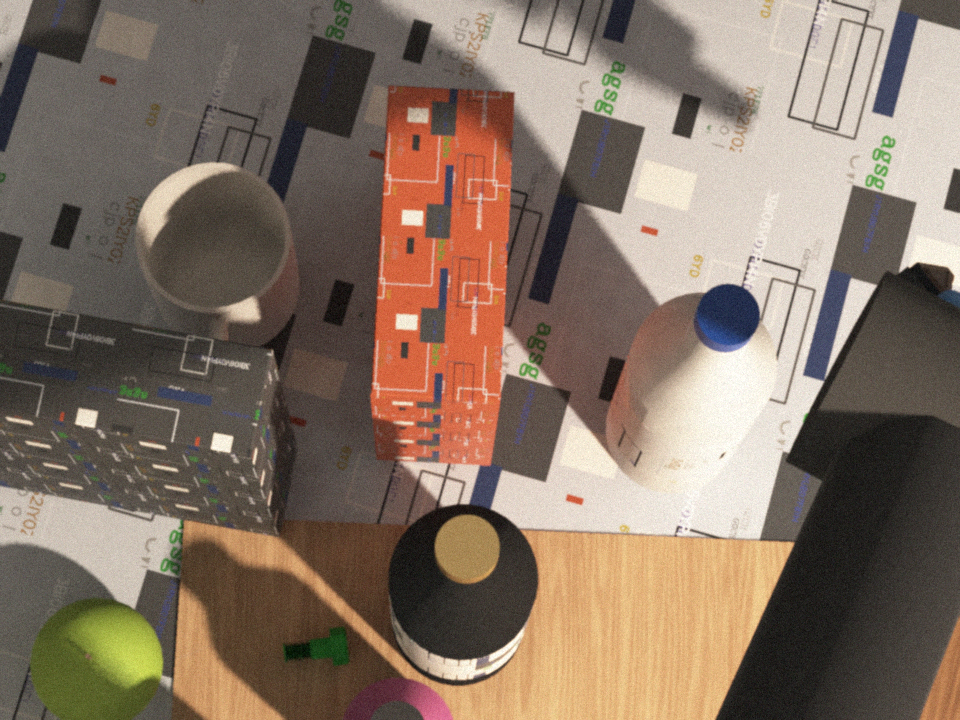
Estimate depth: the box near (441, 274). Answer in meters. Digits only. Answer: 1.39
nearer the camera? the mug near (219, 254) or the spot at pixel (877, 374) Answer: spot at pixel (877, 374)
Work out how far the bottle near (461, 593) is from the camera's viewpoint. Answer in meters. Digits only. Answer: 1.30
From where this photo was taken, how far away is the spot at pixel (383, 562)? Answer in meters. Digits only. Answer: 1.55
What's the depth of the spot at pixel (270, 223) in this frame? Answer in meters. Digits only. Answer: 1.56
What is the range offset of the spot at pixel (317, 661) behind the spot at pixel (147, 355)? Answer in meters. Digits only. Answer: 0.25
